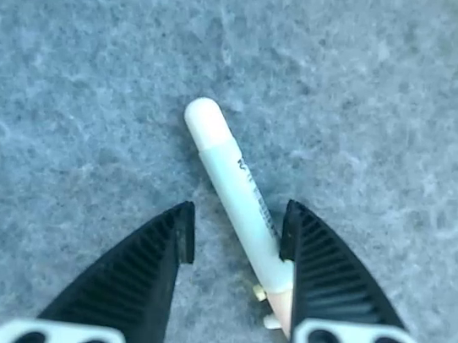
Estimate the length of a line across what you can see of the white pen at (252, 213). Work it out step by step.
Real size ≈ 1.2 cm
Edges: (231, 222), (267, 208)
Size in the image = √((267 − 231)² + (222 − 208)²) = 39 px
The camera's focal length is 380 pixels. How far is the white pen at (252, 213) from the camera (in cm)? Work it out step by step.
Depth = focal length × real size / size in the image = 380 × 1.2 / 39 = 11.7 cm
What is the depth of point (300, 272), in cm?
9.2
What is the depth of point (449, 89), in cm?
12.4
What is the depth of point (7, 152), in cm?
11.8
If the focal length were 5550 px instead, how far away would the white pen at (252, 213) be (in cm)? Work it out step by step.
Depth = focal length × real size / size in the image = 5550 × 1.2 / 39 = 170.8 cm
